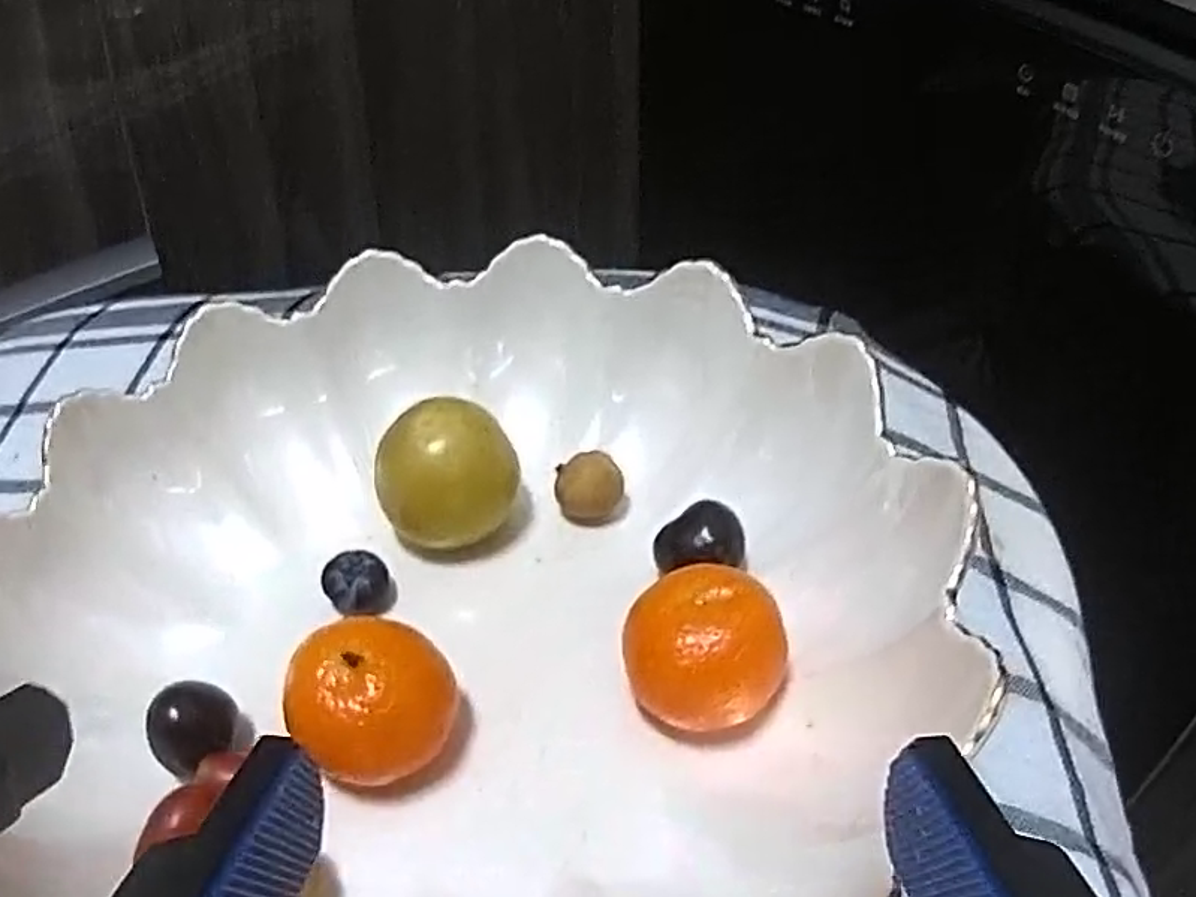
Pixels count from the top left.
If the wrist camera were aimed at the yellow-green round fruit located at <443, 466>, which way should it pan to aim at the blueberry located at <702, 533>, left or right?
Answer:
right
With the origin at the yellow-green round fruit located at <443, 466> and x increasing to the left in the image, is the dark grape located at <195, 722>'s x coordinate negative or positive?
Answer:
positive
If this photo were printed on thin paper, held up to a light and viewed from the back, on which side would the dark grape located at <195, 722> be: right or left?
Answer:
right
